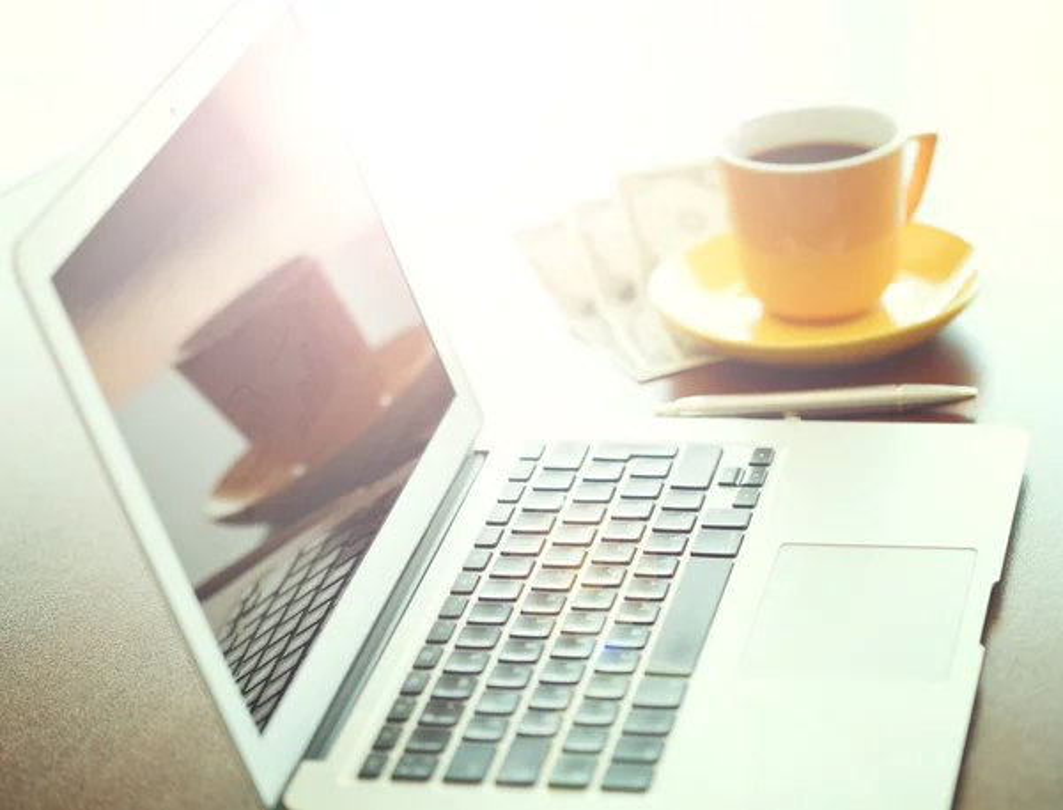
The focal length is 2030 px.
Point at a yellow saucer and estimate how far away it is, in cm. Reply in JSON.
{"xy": [838, 342], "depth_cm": 87.9}
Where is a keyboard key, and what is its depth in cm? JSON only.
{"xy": [690, 615], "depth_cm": 75.5}
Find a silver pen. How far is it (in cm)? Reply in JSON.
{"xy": [824, 399], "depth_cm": 86.8}
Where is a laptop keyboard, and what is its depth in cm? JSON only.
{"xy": [573, 621], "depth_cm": 76.2}
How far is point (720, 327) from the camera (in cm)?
93.1
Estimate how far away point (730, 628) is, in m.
0.75
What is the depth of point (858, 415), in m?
0.87
